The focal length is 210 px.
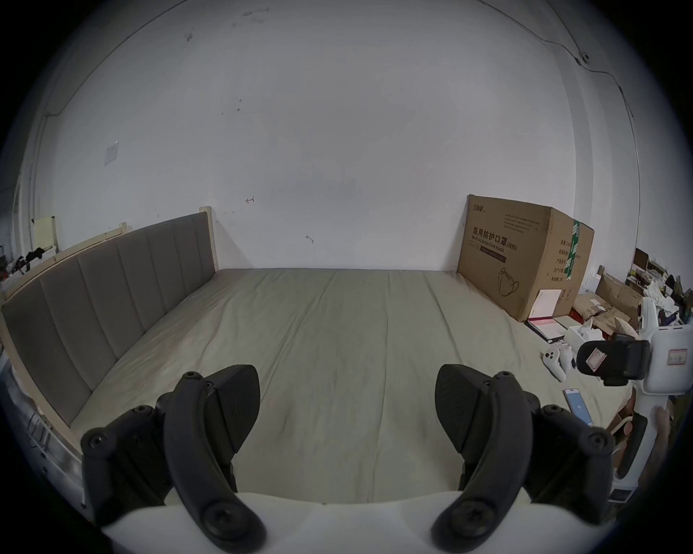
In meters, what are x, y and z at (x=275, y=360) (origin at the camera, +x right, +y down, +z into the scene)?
(-0.187, 0.214, 0.488)

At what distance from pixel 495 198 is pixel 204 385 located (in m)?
1.192

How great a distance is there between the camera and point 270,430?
0.305 m

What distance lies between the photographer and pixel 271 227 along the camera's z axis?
1.055m

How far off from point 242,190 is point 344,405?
1.099 metres

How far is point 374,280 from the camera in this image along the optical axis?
1.014 m

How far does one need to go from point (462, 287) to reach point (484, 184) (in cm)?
68.5

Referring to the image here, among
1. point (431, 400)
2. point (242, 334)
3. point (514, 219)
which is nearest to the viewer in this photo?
point (431, 400)

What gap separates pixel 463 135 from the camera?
0.885 metres

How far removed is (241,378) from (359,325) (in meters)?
0.588

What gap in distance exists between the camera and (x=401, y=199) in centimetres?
104.5

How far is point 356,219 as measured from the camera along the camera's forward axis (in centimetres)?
107.3

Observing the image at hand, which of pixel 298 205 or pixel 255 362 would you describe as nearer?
pixel 255 362

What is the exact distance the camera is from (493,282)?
2.831ft

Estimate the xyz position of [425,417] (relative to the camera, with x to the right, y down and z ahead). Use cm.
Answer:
(16.3, 28.9, 34.2)

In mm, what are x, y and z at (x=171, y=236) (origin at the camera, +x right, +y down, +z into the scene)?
(-749, -178, 657)

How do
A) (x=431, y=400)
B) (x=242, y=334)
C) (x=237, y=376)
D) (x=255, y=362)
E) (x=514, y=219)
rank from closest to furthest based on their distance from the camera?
1. (x=237, y=376)
2. (x=431, y=400)
3. (x=255, y=362)
4. (x=242, y=334)
5. (x=514, y=219)

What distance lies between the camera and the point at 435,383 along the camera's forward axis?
0.425 m

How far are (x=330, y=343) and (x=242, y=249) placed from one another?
2.757ft

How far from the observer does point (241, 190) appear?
0.959 metres

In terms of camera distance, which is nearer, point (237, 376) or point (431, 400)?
point (237, 376)

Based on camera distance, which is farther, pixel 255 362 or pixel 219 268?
pixel 219 268

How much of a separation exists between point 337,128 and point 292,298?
2.856 ft
